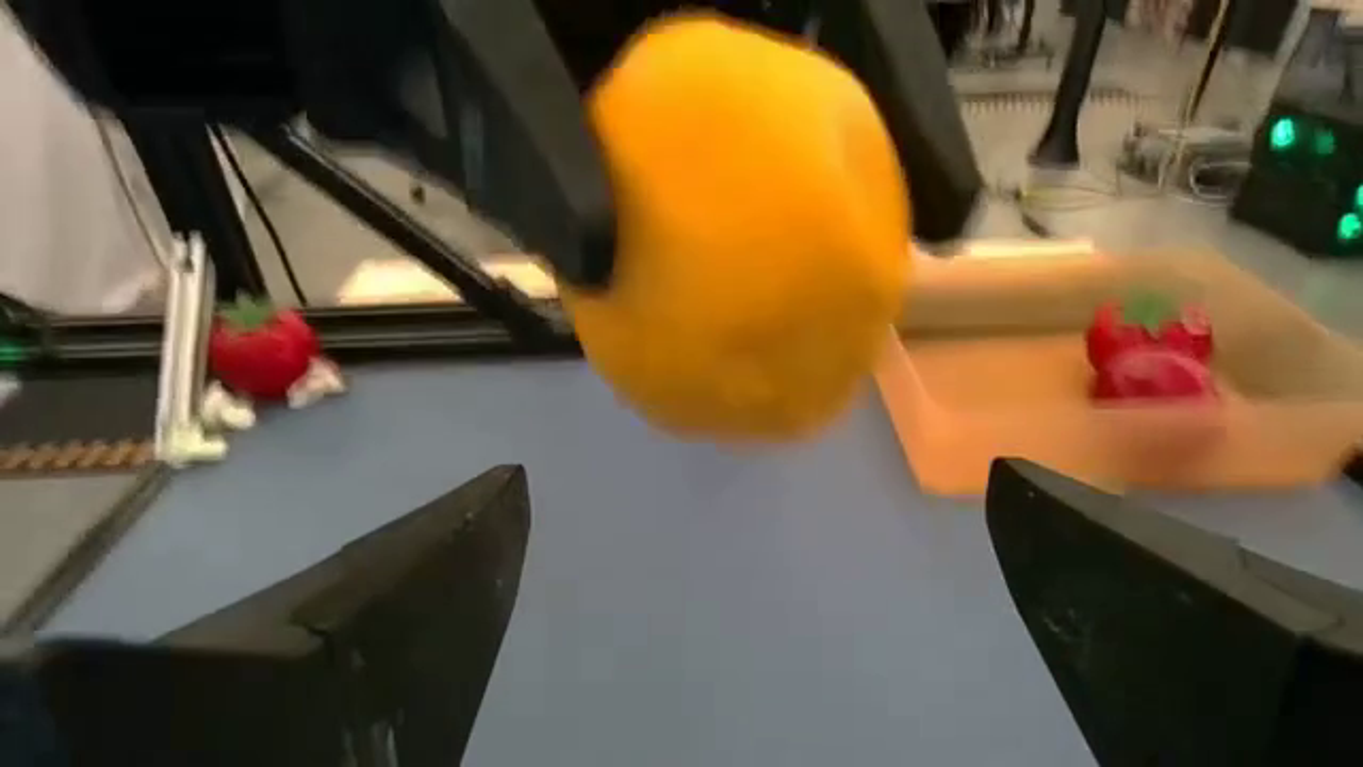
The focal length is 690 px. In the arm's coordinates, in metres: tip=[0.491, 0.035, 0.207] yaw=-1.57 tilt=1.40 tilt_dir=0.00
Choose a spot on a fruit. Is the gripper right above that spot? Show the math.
Fruit: at (744, 224)
Spot straight below the gripper: (747, 500)
Offset right in the image ≈ -0.002 m
Offset up in the image ≈ -0.008 m (as if seen from straight overhead; perspective puts the point's pixel above the landing spot)
Image right, in the arm's axes = (cos(yaw), sin(yaw)) = (cos(-1.57), sin(-1.57)) = (0.001, -1.000)
Image up, in the arm's axes = (-sin(yaw), cos(yaw)) = (1.000, 0.001)
Move = offset right × image right + offset up × image up = -0.002 × (0.001, -1.000) + (-0.008) × (1.000, 0.001) = (-0.008, 0.002) m
New position = tip + move = (0.491, 0.035) + (-0.008, 0.002) = (0.483, 0.037) m
Length of the move = √((-0.008)² + 0.002²) = 0.008 m
Lined up (within 0.02 m)? 0.008 < 0.02, so yes
